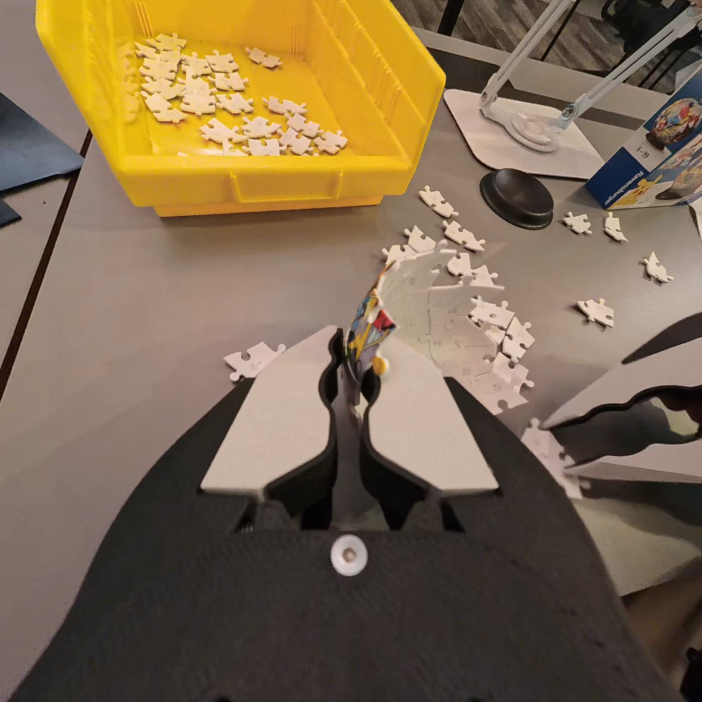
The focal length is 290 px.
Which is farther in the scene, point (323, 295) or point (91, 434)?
point (323, 295)

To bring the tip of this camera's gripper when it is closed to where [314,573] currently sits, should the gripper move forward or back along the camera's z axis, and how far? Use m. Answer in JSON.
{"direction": "back", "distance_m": 0.096}

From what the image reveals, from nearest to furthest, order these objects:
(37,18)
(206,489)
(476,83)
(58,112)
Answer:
(206,489), (37,18), (58,112), (476,83)

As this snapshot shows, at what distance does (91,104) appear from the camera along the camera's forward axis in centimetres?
15.3

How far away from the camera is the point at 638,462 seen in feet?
0.558

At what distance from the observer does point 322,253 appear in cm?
24.3

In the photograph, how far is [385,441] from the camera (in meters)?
0.073

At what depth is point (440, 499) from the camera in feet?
0.202

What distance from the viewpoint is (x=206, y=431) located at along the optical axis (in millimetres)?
76

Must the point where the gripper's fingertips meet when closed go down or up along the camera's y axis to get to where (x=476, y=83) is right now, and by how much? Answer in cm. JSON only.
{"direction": "up", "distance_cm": 39.8}

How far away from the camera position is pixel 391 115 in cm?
24.3

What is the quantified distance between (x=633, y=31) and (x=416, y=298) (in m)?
3.131

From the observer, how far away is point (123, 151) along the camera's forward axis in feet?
0.580

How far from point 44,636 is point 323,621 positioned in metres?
0.168

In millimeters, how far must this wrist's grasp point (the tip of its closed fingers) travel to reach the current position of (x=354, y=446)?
80

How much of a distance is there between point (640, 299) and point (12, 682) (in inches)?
20.10

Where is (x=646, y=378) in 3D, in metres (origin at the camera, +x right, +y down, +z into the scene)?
(0.180, 0.017, 0.179)

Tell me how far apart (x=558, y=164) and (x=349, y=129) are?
289 mm

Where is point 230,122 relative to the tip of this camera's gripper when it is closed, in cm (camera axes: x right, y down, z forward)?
(-11.6, -20.9, 14.0)

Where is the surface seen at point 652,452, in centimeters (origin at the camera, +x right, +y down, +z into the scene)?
(17.2, 5.8, 16.8)

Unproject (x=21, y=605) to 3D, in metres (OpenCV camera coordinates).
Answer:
(-0.140, 0.108, 0.125)

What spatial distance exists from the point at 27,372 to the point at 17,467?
51mm

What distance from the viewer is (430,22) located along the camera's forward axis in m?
2.331

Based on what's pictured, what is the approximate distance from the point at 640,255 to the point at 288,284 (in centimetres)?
40.8

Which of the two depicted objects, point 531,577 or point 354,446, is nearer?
point 531,577

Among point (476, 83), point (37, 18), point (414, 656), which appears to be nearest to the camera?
point (414, 656)

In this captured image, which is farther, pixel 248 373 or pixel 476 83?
pixel 476 83
